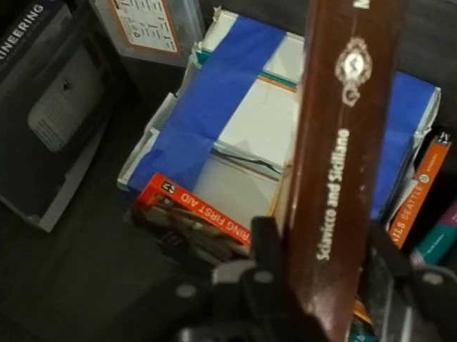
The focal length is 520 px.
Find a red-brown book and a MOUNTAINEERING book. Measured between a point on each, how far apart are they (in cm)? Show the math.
Red-brown book: pixel (348, 113), depth ≈ 14.9 cm
MOUNTAINEERING book: pixel (15, 103), depth ≈ 53.7 cm
Difference in the image plane ≈ 26.3 cm
Depth difference = 53.7 - 14.9 = 38.8 cm
Distance = √(difference in the image plane² + depth difference²) = √(26.3² + 38.8²) = 46.9 cm
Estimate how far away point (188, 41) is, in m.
0.492
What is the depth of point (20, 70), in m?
0.542
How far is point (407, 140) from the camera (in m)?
0.404
